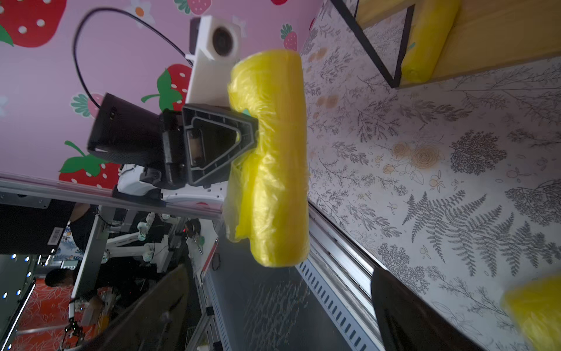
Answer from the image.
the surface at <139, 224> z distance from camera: 43 in
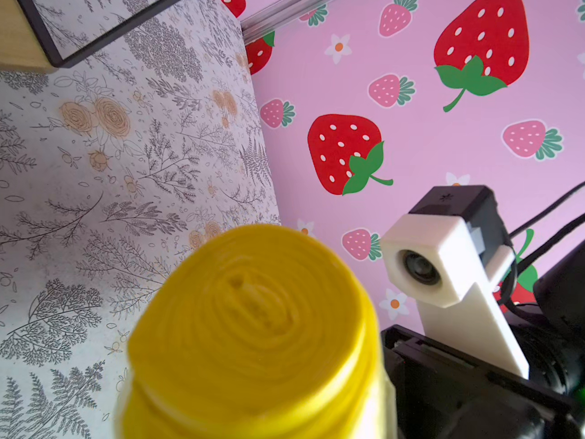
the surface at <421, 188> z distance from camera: 24 in
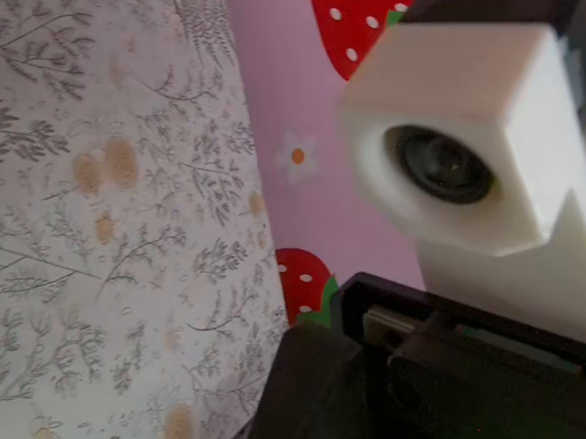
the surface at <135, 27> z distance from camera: 19 in
